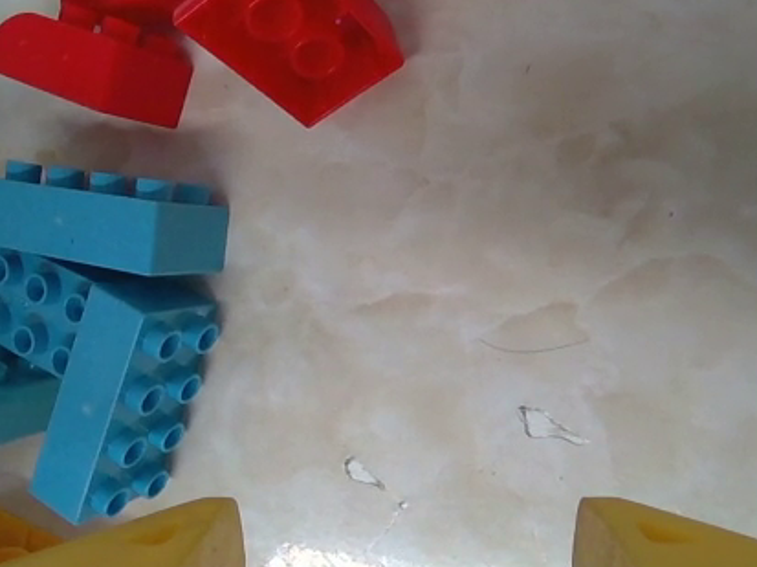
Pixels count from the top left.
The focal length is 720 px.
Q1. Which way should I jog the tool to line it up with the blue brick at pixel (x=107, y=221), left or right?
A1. Left, judging by the image.

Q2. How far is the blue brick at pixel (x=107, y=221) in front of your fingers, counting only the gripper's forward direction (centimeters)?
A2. About 10.4 cm along the axis.

